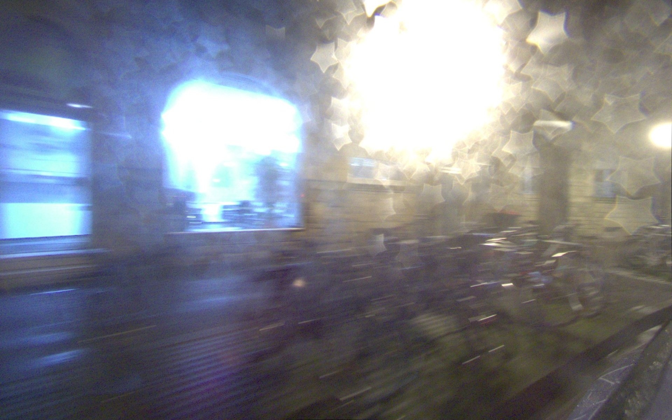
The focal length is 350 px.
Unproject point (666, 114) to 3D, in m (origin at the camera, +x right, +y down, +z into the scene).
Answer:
(13.07, -3.45, 13.54)

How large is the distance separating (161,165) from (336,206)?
393cm

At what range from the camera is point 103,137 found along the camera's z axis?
5.56m

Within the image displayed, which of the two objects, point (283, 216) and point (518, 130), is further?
point (518, 130)

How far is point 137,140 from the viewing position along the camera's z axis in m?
5.89

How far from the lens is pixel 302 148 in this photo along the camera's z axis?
7.92 meters

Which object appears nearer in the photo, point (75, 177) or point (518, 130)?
point (75, 177)

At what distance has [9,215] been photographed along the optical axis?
6317mm

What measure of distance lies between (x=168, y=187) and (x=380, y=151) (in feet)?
17.5

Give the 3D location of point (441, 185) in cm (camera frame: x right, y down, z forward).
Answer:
(324, -57, 1021)

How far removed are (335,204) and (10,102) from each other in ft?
19.4

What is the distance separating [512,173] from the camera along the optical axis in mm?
11680

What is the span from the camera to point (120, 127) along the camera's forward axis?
18.8 feet

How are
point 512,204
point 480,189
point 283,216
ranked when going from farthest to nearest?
point 512,204 > point 480,189 > point 283,216

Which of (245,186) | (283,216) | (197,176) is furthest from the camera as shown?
(283,216)

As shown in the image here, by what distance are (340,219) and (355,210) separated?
19.2 inches

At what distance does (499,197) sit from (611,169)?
5741 mm

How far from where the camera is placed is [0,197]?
491cm

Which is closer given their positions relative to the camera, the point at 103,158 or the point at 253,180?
the point at 103,158

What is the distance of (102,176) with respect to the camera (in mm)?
5555

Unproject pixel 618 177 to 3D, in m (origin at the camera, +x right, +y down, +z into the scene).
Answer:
(11.60, -1.08, 14.03)

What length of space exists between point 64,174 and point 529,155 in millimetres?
13179

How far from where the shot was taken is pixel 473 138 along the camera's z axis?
10865 mm
